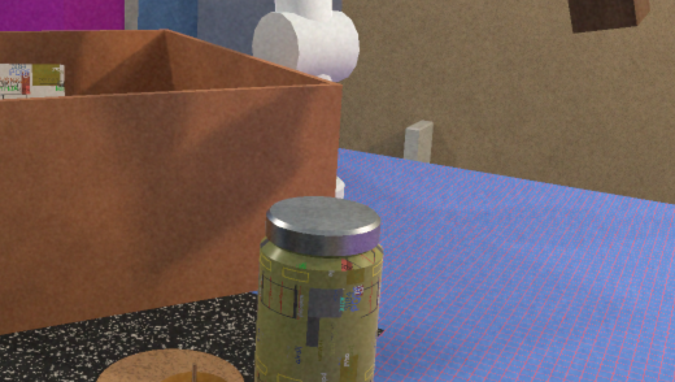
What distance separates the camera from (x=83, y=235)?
60.1 cm

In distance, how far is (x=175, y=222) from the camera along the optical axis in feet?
2.09

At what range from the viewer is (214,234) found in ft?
2.16

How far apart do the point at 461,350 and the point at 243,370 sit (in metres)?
0.16

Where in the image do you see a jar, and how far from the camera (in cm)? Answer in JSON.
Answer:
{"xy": [316, 330], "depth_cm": 43.5}

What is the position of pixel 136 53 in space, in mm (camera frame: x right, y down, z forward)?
(-241, -165, 985)

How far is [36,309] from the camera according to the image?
1.962 ft

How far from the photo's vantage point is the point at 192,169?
63.3 centimetres

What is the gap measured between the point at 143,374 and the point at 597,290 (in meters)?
0.41

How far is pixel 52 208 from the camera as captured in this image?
583mm

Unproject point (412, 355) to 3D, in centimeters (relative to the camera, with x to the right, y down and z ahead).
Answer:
(5.3, 11.7, 60.9)

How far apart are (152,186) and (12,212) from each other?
0.10 m

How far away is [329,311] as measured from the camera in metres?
0.43

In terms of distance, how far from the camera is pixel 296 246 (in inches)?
16.85
